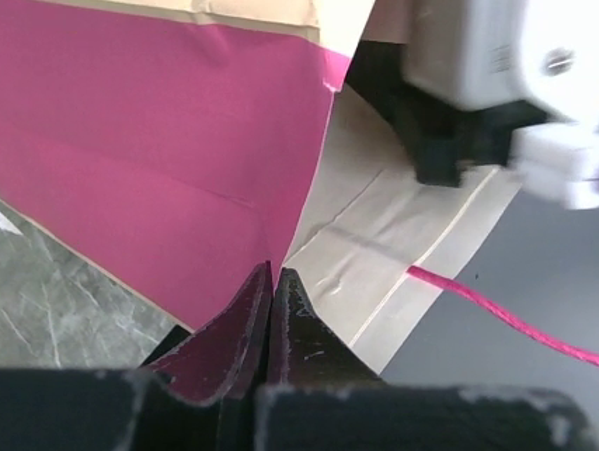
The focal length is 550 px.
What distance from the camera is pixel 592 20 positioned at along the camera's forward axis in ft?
0.375

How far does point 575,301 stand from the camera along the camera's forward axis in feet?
1.938

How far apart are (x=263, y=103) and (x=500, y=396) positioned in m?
0.098

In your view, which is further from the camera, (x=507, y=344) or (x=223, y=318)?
(x=507, y=344)

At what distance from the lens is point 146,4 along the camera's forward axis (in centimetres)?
12.7

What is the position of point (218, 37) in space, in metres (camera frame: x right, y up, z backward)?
(-0.018, 0.041, -0.119)

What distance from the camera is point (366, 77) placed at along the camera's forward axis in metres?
0.245

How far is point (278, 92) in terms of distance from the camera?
0.385 ft

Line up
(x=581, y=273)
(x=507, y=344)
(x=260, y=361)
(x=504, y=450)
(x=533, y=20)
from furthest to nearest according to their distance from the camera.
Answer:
(x=581, y=273)
(x=507, y=344)
(x=533, y=20)
(x=260, y=361)
(x=504, y=450)

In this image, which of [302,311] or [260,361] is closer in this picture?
[260,361]

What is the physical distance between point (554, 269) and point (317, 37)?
55.4cm

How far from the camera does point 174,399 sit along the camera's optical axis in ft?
0.130

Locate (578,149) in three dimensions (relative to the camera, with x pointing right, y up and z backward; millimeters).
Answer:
(57, 16, -112)

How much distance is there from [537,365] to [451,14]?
499mm

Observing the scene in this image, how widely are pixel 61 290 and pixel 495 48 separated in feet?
0.933

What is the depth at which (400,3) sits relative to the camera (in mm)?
129

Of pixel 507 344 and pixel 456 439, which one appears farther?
pixel 507 344

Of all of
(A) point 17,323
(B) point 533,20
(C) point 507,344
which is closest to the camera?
(B) point 533,20

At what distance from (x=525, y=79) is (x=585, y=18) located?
17 millimetres

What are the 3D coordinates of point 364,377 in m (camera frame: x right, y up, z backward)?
(0.009, -0.022, -0.078)

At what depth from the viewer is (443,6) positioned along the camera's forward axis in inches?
4.48

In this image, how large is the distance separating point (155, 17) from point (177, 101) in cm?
2.1

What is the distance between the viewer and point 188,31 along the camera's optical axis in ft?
0.405
